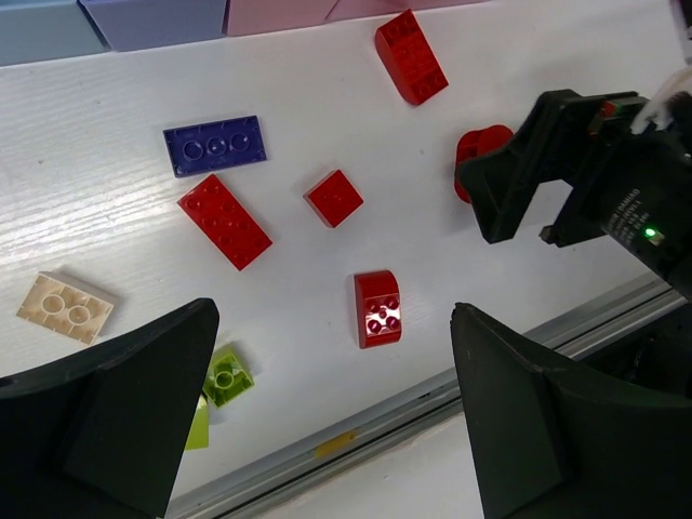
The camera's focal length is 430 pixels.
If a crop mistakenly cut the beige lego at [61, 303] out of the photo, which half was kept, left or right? right
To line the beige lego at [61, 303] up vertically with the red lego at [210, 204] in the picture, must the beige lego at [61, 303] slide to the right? yes
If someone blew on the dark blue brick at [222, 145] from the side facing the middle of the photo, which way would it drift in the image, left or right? left
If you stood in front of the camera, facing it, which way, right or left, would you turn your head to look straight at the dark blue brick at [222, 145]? right
